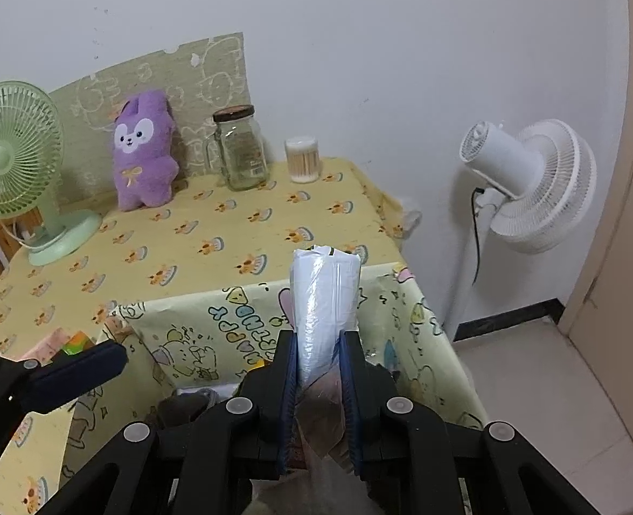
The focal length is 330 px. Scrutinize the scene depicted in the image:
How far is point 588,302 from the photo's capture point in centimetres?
89.6

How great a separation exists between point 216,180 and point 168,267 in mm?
278

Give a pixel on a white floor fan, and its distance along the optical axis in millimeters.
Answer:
[530, 180], 517 millimeters

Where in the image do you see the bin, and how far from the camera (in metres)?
[223,325], 0.199 metres

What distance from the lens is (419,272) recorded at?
0.877 metres

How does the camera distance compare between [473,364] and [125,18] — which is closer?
[125,18]

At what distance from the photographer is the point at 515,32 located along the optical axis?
1.698ft

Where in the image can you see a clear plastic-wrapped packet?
(323,299)

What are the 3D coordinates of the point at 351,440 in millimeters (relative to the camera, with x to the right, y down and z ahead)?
(9, 47, 76)

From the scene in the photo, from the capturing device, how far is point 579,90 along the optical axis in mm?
589

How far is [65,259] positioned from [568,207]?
856 mm

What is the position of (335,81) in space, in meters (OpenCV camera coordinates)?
(0.036, -0.339, 0.577)

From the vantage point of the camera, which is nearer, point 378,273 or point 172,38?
point 378,273

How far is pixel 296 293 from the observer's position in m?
0.123

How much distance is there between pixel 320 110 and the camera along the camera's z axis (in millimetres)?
609

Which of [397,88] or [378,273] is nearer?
[378,273]

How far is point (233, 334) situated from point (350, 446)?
0.465 ft

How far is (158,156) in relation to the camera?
526 millimetres

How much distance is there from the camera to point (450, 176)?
2.362 feet

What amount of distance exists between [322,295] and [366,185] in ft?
1.933
